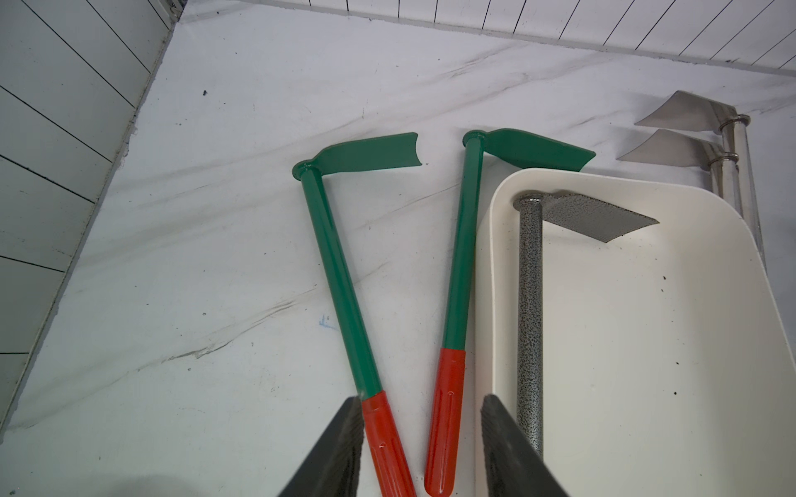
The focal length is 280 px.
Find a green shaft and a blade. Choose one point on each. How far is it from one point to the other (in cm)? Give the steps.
Green shaft: pixel (341, 285), depth ≈ 26.4 cm
Blade: pixel (523, 149), depth ≈ 31.9 cm
Difference across the image ≈ 23.9 cm
Depth difference = 31.9 − 26.4 = 5.5 cm
Distance = √(difference across the image² + depth difference²) = √(23.9² + 5.5²) = 24.5 cm
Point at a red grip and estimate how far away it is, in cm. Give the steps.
Position in the image: (391, 464)
Opposite edges: (370, 451), (400, 443)
Span in pixels = √((400 − 370)² + (451 − 443)²) = 31 px
Physical span ≈ 2.5 cm
Distance from the camera = focal length × physical span / span in pixels = 280 × 2.5 / 31 = 22.6 cm
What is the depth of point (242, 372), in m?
0.25
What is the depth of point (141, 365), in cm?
24.7
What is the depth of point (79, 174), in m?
0.30
